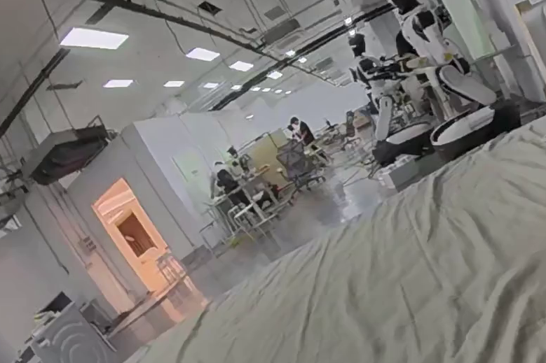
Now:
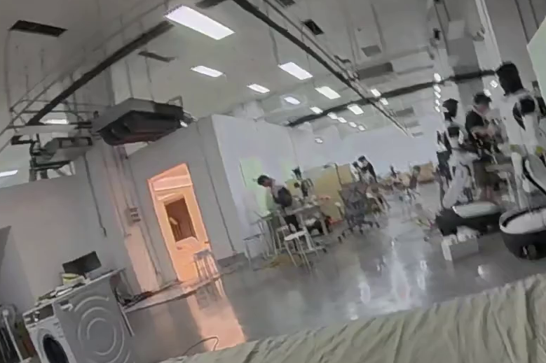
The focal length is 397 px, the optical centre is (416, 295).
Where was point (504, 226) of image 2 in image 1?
[436, 141]
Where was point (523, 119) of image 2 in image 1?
[425, 32]
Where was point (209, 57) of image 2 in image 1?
[115, 68]
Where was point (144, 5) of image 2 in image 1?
[36, 42]
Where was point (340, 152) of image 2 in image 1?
[272, 120]
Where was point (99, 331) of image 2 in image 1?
[81, 356]
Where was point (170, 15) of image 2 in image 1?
[64, 41]
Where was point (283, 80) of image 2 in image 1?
[195, 68]
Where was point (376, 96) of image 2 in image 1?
[292, 56]
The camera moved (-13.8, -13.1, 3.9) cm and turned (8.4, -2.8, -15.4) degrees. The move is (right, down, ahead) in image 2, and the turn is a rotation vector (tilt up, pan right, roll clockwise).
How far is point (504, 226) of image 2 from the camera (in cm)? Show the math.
In image 1: (436, 141)
Lens distortion: too large to triangulate
Estimated depth ≈ 311.6 cm
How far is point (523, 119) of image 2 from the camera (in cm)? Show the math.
In image 1: (425, 32)
Lens distortion: too large to triangulate
Estimated depth ≈ 264.9 cm
